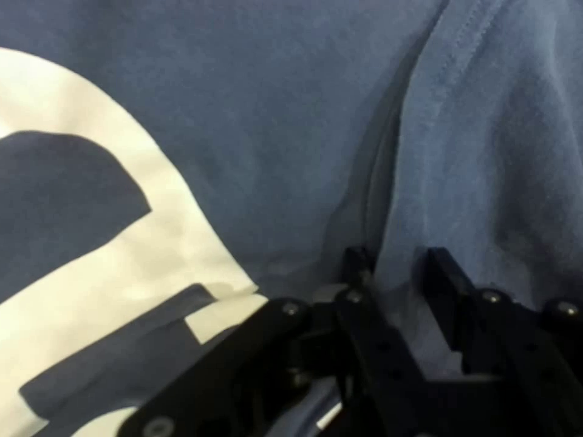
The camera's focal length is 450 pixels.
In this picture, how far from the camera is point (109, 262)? About 16.1 centimetres from the camera.
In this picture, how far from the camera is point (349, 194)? About 16.2 centimetres from the camera.
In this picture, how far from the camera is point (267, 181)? About 16.2 centimetres from the camera.
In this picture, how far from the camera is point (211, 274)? About 16.5 centimetres from the camera.
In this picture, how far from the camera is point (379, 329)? About 10.3 centimetres from the camera.
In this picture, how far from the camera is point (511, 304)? About 12.1 centimetres from the camera.
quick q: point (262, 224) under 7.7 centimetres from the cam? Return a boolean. False
